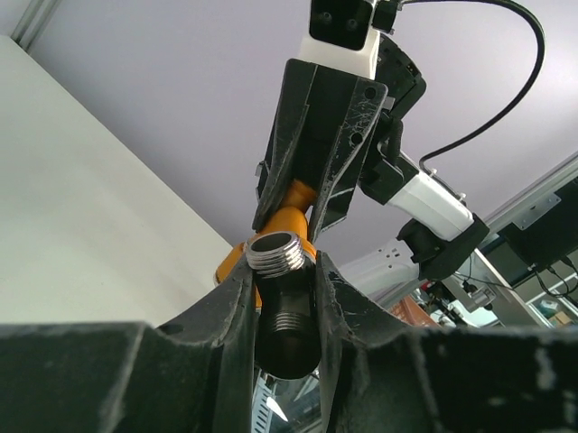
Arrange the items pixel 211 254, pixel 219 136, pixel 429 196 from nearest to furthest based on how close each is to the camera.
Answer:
pixel 429 196
pixel 211 254
pixel 219 136

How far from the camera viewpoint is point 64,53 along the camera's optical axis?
2.591 feet

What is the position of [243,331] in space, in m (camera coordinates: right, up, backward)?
(-0.012, -0.029, -0.089)

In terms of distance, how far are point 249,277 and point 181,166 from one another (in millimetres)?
787

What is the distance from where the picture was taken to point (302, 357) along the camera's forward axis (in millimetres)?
106

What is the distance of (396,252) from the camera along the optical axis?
1.845 feet

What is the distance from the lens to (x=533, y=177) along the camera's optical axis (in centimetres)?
77.1

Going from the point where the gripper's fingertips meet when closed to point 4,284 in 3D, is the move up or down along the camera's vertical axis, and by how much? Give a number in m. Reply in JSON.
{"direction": "down", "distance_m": 0.058}

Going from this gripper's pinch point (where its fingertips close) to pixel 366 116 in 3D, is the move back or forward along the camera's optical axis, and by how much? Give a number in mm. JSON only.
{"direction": "forward", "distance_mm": 89}

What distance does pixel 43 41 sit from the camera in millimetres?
786

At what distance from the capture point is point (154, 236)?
64.7 centimetres

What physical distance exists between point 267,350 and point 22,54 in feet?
3.004

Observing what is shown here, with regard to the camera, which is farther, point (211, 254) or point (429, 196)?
point (211, 254)

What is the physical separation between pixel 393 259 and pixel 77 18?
0.834 m

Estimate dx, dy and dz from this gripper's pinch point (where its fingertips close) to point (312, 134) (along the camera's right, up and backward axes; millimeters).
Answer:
(17, 77, -100)

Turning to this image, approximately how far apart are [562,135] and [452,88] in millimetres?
256

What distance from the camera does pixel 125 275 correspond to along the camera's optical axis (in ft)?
1.755

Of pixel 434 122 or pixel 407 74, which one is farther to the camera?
pixel 434 122

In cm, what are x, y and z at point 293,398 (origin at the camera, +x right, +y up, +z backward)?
(0.4, -32.5, -62.7)

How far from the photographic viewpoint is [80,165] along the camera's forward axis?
62.6 cm

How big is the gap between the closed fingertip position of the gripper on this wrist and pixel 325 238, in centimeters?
73.3

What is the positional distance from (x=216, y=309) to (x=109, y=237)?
1.803 feet

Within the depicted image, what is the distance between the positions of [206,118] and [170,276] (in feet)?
1.260

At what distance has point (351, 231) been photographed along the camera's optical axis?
0.863 meters

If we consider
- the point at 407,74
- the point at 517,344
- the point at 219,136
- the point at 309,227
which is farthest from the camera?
the point at 219,136

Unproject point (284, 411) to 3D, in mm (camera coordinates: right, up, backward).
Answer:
(-11, -327, -587)

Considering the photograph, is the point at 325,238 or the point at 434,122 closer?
the point at 434,122
